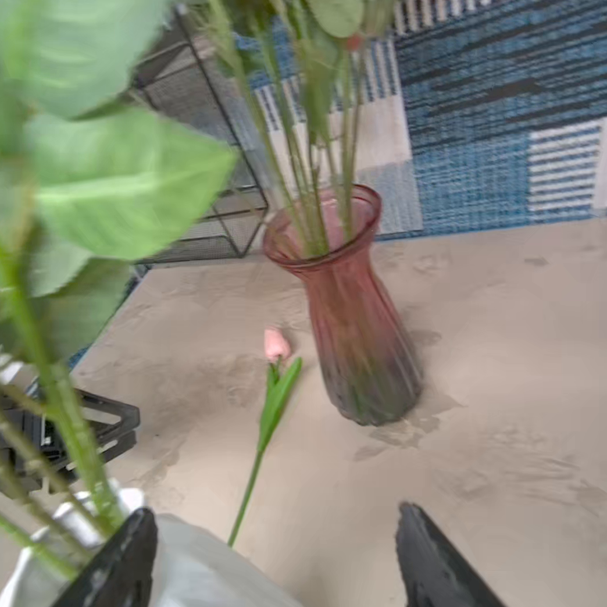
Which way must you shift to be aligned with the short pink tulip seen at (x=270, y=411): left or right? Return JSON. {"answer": "left"}
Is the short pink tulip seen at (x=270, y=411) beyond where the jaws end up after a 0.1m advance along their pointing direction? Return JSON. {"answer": true}
